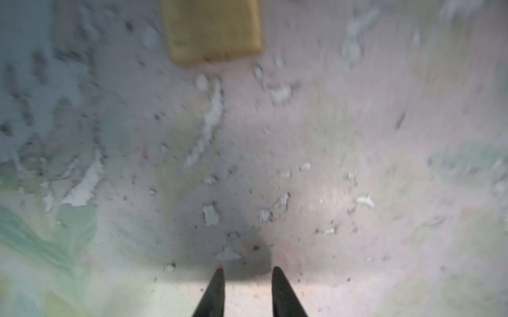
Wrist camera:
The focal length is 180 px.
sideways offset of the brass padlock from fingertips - left: 1 cm
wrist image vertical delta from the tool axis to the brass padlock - up: 10 cm
